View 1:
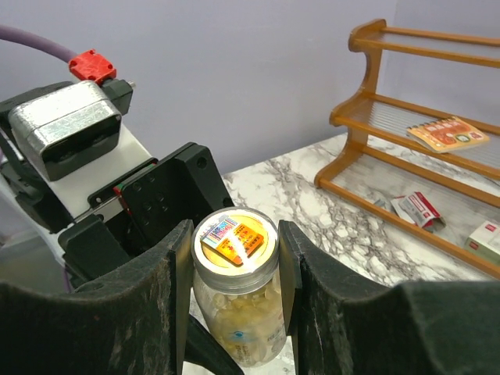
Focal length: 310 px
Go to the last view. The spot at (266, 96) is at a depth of 73 cm.
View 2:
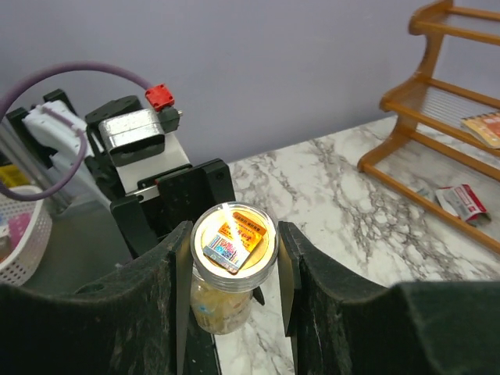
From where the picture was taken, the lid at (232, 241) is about 13 cm away.
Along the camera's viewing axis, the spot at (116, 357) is 6 cm out.
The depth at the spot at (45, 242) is 64 cm.
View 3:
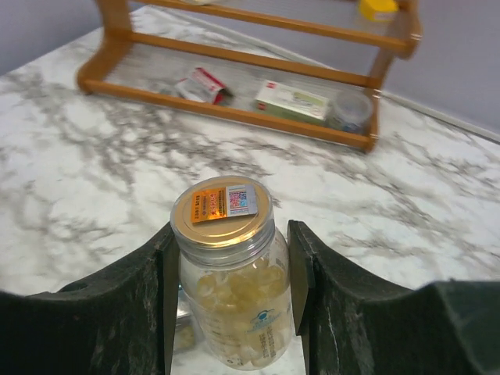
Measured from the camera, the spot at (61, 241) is 36 cm away.
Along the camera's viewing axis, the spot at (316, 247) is 10 cm out.
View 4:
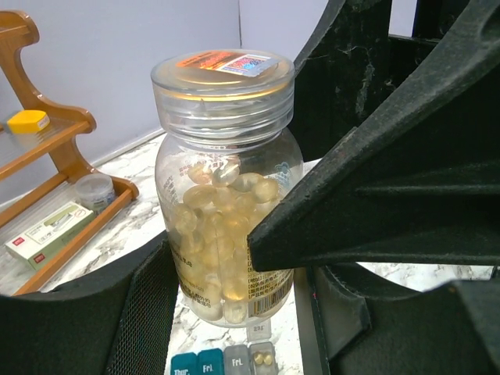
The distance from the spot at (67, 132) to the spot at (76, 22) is 25 cm.
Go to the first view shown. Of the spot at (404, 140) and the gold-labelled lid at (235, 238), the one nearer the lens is the gold-labelled lid at (235, 238).
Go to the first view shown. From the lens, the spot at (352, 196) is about 61 cm away.
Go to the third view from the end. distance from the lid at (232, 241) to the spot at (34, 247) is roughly 63 cm
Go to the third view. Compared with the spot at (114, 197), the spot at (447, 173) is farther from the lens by 7 cm.
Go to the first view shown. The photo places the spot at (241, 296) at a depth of 13 cm.
